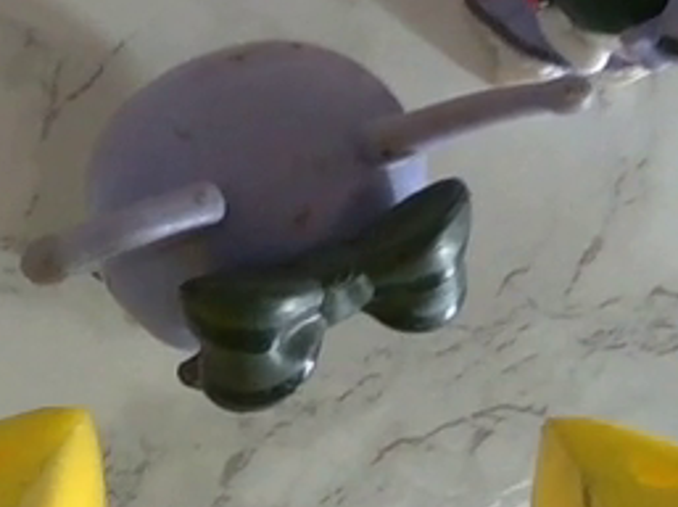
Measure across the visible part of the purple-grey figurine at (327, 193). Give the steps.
Real size ≈ 3.8 cm
Opposite edges: (156, 82), (465, 284)
Size in pixels = sqrt((465 - 156)^2 + (284 - 82)^2) = 369 px
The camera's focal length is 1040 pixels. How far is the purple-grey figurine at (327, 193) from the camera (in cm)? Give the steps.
Distance from the camera = focal length * real size / size in pixels = 1040 * 3.8 / 369 = 10.7 cm
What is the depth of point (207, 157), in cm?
10.1
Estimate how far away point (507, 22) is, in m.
0.16
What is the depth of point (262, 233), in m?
0.10
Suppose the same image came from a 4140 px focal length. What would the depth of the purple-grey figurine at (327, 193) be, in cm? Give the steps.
Distance from the camera = focal length * real size / size in pixels = 4140 * 3.8 / 369 = 42.6 cm
